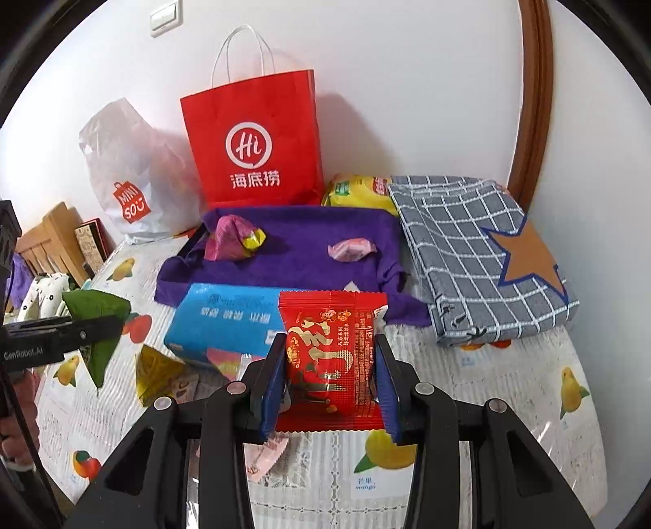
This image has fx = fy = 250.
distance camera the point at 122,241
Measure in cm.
Around 46.9 centimetres.

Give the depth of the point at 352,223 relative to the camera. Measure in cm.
Its depth is about 41.8 centimetres.

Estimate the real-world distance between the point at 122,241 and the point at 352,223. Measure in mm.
About 568 millimetres.

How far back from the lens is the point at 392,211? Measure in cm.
I'd estimate 43.0 centimetres.

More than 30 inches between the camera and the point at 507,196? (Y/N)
N

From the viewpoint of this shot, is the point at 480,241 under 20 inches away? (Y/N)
Y

